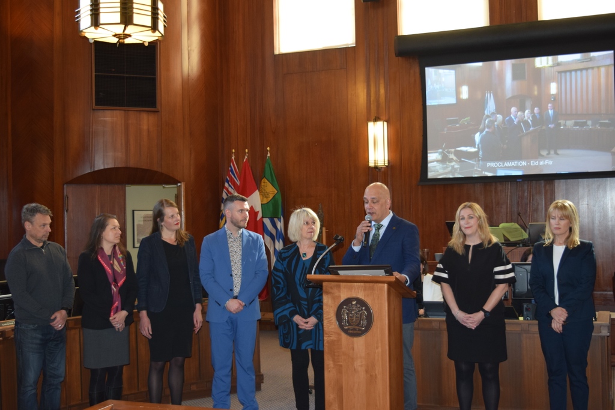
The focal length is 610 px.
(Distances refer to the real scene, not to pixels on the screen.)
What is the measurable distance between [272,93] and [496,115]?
10.3 ft

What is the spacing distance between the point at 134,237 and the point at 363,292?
6384 millimetres

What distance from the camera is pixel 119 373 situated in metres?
4.12

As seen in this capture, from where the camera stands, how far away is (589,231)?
7.62 meters

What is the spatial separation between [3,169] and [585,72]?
729 cm

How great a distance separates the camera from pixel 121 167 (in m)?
7.95

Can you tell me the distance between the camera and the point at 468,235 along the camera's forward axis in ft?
12.5

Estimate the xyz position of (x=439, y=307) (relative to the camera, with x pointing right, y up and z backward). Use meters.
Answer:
(0.97, -0.76, -4.46)

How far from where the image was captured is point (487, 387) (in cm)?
367

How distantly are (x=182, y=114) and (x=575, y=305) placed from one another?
598cm

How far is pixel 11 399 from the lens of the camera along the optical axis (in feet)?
13.4

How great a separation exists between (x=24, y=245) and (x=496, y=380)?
10.2 ft

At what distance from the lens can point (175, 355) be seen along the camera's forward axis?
4.14 metres

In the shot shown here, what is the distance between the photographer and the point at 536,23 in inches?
293

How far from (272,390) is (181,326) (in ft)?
4.60

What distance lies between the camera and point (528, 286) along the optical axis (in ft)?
14.0

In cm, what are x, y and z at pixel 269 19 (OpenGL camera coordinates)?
(-56, 270, -882)

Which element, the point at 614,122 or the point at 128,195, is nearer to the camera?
the point at 614,122

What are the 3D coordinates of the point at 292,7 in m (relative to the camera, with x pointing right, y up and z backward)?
(-0.22, 2.88, -8.83)
